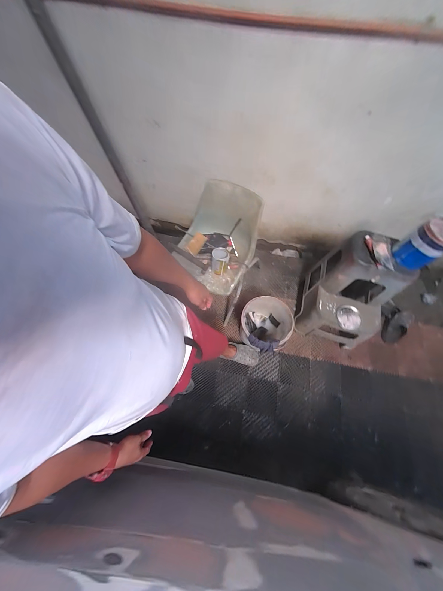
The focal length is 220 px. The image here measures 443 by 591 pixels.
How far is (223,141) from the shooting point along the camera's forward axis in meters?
1.27

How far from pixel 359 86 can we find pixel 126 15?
39.96 inches

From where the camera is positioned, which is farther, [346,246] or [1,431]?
[346,246]

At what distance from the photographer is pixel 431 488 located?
4.056 ft

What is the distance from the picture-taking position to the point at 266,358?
145.7cm

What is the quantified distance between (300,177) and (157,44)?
978mm

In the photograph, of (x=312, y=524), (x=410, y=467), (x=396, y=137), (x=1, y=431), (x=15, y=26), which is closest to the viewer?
(x=1, y=431)

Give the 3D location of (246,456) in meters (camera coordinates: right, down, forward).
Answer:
(0.141, 0.890, 1.195)

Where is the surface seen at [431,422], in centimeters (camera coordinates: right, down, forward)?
(128.7, 77.9, 132.4)

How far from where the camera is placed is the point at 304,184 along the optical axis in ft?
4.72

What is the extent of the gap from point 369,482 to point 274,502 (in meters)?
0.89

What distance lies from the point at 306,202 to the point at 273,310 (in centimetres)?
83.5

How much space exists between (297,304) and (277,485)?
1076mm

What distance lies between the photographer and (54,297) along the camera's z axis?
19.9 centimetres

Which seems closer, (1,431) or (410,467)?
(1,431)

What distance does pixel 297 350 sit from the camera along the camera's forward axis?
1.48 meters

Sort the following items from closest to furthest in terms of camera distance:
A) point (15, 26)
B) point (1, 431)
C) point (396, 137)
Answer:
point (1, 431), point (15, 26), point (396, 137)

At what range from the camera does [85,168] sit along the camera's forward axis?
243 mm

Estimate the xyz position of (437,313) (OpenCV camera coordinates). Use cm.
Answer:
(162.5, 13.6, 162.1)

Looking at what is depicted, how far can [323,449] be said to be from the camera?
1.24 meters

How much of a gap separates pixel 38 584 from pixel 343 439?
4.724ft

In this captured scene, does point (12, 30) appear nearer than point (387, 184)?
Yes

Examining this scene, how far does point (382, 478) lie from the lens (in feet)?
4.16
